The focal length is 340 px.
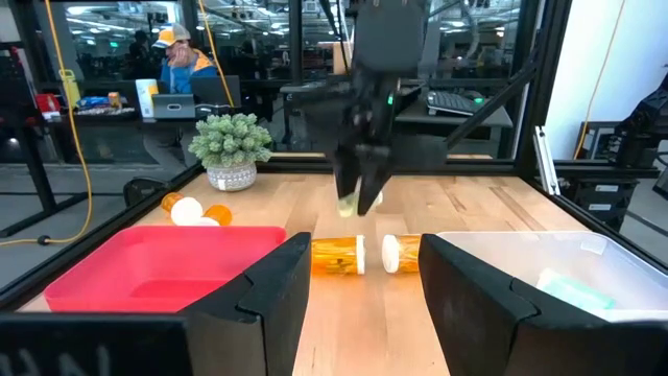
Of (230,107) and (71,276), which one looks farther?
(230,107)

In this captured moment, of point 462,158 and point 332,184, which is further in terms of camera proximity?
point 462,158

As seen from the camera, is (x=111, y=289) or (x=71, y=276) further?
(x=111, y=289)

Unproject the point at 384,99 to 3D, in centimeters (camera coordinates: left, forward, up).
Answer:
(-4.6, 32.5, 8.8)

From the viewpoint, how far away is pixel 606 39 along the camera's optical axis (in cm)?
283.7

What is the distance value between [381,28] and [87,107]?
2.464 meters

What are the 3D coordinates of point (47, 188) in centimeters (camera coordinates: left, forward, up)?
(218.3, 251.8, 2.2)

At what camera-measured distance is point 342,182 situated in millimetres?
409

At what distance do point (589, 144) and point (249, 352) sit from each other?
12.806 feet

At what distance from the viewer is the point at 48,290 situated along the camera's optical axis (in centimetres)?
27.5

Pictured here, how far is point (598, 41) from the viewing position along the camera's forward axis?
284.4 centimetres

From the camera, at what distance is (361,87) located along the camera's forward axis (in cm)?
31.8

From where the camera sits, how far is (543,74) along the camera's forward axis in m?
0.670

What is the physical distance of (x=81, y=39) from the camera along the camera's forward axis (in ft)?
10.501

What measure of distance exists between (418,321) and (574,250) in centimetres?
19.9

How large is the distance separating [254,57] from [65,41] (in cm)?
180.1

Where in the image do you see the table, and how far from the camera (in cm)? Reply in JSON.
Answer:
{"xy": [344, 303], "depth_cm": 36.0}

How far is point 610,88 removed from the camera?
2962 millimetres
